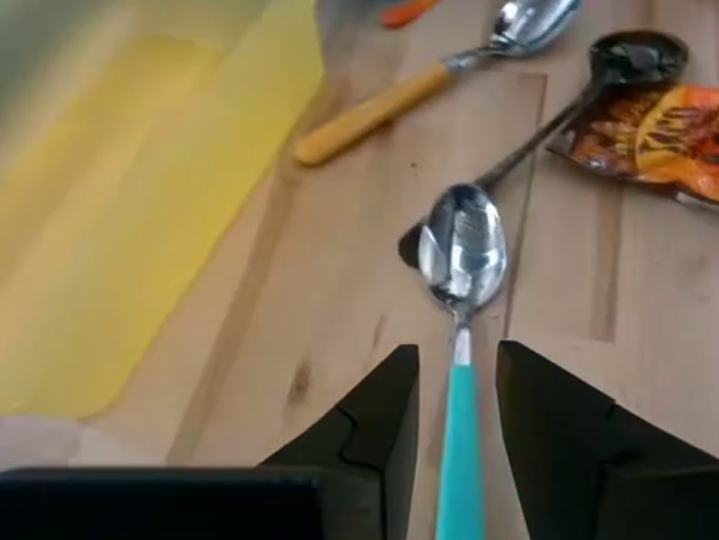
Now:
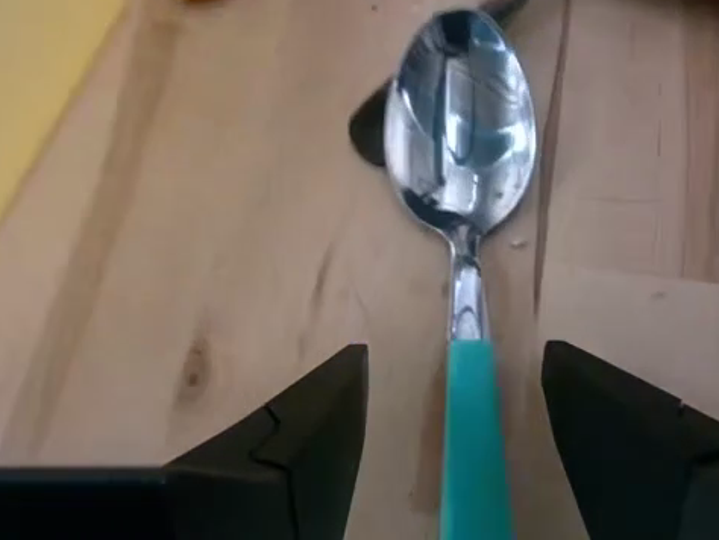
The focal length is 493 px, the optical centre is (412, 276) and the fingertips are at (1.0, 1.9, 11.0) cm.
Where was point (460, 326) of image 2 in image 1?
[458, 358]
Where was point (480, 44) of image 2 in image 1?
[474, 209]
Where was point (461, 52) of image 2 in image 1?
[463, 212]
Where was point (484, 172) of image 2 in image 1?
[474, 274]
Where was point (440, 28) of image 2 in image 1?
[452, 196]
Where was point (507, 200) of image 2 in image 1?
[487, 291]
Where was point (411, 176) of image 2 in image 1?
[433, 275]
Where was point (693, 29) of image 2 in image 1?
[604, 198]
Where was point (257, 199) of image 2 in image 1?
[341, 284]
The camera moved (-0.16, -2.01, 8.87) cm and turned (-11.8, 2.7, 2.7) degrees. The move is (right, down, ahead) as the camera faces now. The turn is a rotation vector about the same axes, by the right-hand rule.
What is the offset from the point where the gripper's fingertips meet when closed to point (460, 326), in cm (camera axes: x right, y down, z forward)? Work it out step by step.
In image 1: (458, 358)
Lens distortion: small
With the camera's turn undone = (458, 358) rotated by (11.8, -2.7, -2.7) degrees = (436, 254)
Disparity in y = 254 - 326 = -72 px
Pixels from centre = 254 - 276 = -22 px
Depth = (focal length * move down - pixels from centre * move ahead) / disparity = (493 * (-2.01) - (-22) * 8.87) / (-72) = (-990.93 - (-195.14)) / (-72) = -795.79 / (-72) = 11.1 cm
Right of the camera = (x - centre x) * depth / focal length = (460 - 412) * 11.1 / 493 = 1.1 cm
Down from the camera = (y - centre y) * depth / focal length = (326 - 276) * 11.1 / 493 = 1.1 cm
Offset = (right, down, depth) - fingertips = (1.1, 1.1, 11.1) - (1.0, 1.9, 11.0) = (0.1, -0.8, 0.1) cm
Would the fingertips close on that exact spot? yes
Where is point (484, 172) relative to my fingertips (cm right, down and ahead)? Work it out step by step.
In image 1: (474, 274)
Lens distortion: small
With the camera's turn undone = (474, 274) rotated by (11.8, -2.7, -2.7) degrees = (449, 169)
Disparity in x = 449 - 484 = -35 px
Pixels from centre = 449 - 412 = 37 px
Depth = (focal length * move right - pixels from centre * move ahead) / disparity = (493 * (-0.16) - 37 * 8.87) / (-35) = (-78.88 - 328.19) / (-35) = -407.07 / (-35) = 11.6 cm
Right of the camera = (x - centre x) * depth / focal length = (484 - 412) * 11.6 / 493 = 1.7 cm
Down from the camera = (y - centre y) * depth / focal length = (172 - 276) * 11.6 / 493 = -2.4 cm
Offset = (right, down, depth) - fingertips = (1.7, -2.4, 11.6) - (1.0, 1.9, 11.0) = (0.7, -4.3, 0.6) cm
Would the fingertips close on that exact spot? no
